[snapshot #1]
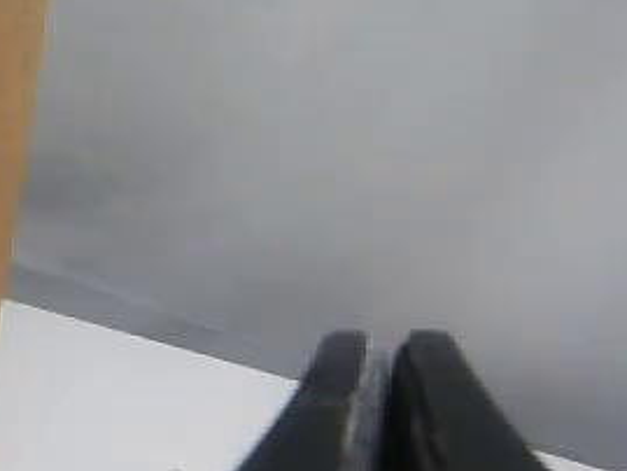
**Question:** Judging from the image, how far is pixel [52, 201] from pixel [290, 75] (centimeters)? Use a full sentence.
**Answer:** The real-world distance between pixel [52, 201] and pixel [290, 75] is approximately 22.7 cm.

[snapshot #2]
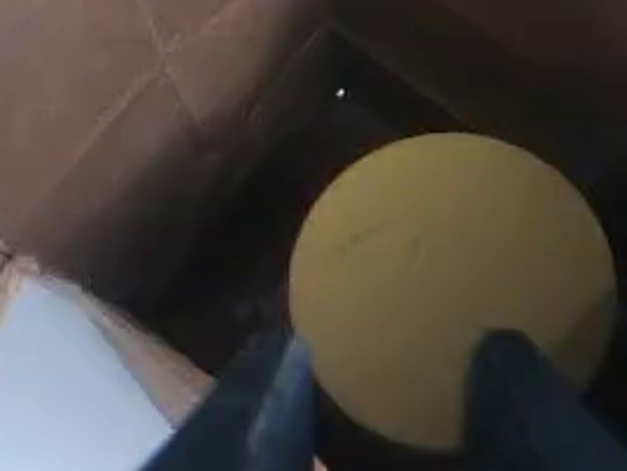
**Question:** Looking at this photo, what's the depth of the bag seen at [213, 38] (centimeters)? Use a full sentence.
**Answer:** The range from the camera to the bag seen at [213, 38] is 36.6 cm.

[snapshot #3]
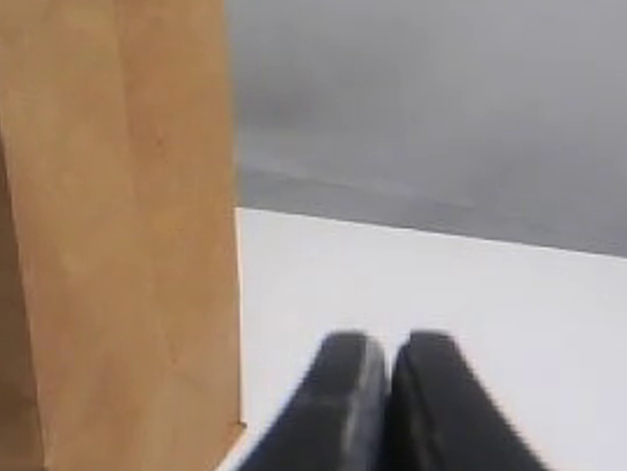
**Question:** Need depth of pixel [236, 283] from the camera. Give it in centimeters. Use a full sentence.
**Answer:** Pixel [236, 283] has a depth from the camera of 52.1 cm.

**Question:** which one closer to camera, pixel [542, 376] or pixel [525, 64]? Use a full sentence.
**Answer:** Between pixel [542, 376] and pixel [525, 64], the one more in the foreground is pixel [542, 376].

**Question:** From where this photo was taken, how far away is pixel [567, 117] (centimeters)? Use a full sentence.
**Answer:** The distance from the camera to pixel [567, 117] is 82.5 cm.

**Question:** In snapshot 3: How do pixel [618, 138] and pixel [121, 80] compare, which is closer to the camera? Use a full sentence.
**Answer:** The nearer to the camera, of pixel [618, 138] and pixel [121, 80], is pixel [121, 80].

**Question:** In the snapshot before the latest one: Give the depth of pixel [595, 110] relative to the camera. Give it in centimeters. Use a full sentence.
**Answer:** From the lens, pixel [595, 110] is about 35.9 cm away.

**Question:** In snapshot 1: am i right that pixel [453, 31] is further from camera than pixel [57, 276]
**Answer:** no

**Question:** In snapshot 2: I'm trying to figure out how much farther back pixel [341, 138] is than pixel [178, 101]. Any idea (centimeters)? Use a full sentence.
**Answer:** The range offset of pixel [341, 138] beyond pixel [178, 101] is 12.6 cm.

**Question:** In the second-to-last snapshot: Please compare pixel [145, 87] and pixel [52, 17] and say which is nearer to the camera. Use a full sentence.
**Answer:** Of pixel [52, 17] and pixel [145, 87], the one nearer the lens is pixel [52, 17].

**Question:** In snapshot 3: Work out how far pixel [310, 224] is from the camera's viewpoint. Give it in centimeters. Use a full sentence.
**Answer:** The range from the camera to pixel [310, 224] is 77.2 cm.

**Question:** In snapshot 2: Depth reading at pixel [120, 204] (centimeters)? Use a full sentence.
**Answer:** Pixel [120, 204] sits 38.0 cm from the camera.

